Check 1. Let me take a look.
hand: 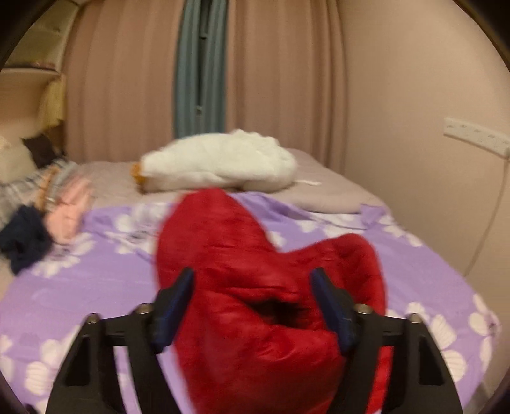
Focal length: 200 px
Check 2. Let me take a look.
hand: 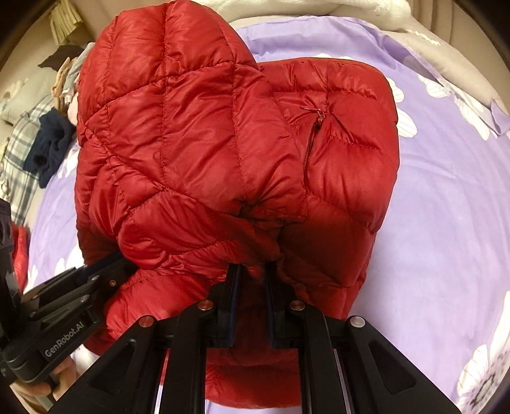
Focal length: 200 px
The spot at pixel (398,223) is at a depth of 0.11 m.
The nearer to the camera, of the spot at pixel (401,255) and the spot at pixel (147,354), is the spot at pixel (147,354).
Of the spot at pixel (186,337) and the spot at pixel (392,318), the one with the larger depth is the spot at pixel (392,318).
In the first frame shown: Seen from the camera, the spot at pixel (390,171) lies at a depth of 0.96 m.
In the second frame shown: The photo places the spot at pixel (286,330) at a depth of 0.07 m.
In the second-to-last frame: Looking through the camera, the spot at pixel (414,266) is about 0.34 m away.
